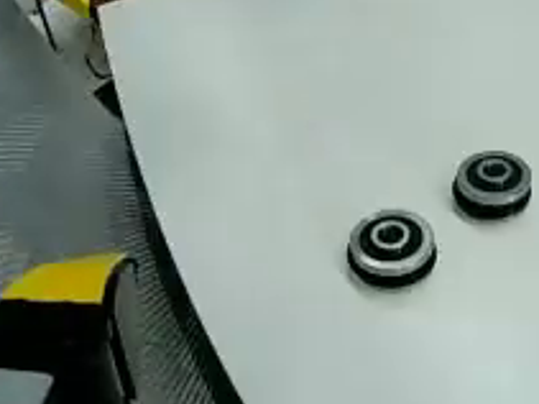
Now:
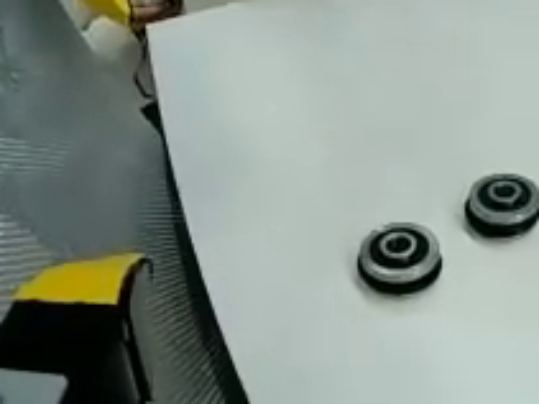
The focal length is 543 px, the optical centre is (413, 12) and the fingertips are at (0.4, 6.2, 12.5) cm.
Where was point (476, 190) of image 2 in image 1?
[464, 169]
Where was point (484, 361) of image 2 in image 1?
[491, 356]
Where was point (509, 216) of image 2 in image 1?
[501, 196]
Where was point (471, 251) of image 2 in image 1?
[464, 235]
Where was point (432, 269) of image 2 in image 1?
[427, 259]
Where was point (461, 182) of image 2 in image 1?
[448, 162]
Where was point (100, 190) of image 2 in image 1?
[66, 185]
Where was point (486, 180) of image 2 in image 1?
[475, 158]
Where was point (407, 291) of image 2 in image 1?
[402, 283]
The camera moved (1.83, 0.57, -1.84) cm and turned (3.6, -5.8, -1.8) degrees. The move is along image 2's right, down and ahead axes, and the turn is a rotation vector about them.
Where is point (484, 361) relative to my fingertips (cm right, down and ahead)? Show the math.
Match in image 1: (491, 356)
Lens distortion: noticeable, but triangulation still works here
Without the rotation = (491, 356) rotated by (-3.6, 5.8, 1.8) degrees = (541, 417)
Shift in x = 541 - 484 = 57 px
Pixels from centre = 541 - 413 = 128 px
Depth = (focal length × move right - pixels from centre × move ahead) / shift = (543 × 1.83 - 128 × (-1.84)) / 57 = (993.69 - (-235.52)) / 57 = 1229.21 / 57 = 21.6 cm
Right of the camera ≈ 3.3 cm
Down from the camera ≈ 16.5 cm
From the fingertips = (right, down, depth) - fingertips = (3.3, 16.5, 21.6) - (0.4, 6.2, 12.5) = (2.9, 10.3, 9.1) cm
Would the fingertips close on that exact spot? no
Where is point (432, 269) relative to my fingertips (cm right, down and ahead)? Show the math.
Match in image 1: (427, 259)
Lens distortion: noticeable, but triangulation still works here
Without the rotation = (427, 259) rotated by (-3.6, 5.8, 1.8) degrees = (475, 305)
Shift in x = 475 - 432 = 43 px
Pixels from centre = 475 - 413 = 62 px
Depth = (focal length × move right - pixels from centre × move ahead) / shift = (543 × 1.83 - 62 × (-1.84)) / 43 = (993.69 - (-114.08)) / 43 = 1107.77 / 43 = 25.8 cm
Right of the camera ≈ 1.0 cm
Down from the camera ≈ 13.3 cm
From the fingertips = (right, down, depth) - fingertips = (1.0, 13.3, 25.8) - (0.4, 6.2, 12.5) = (0.6, 7.1, 13.3) cm
Would the fingertips close on that exact spot? no
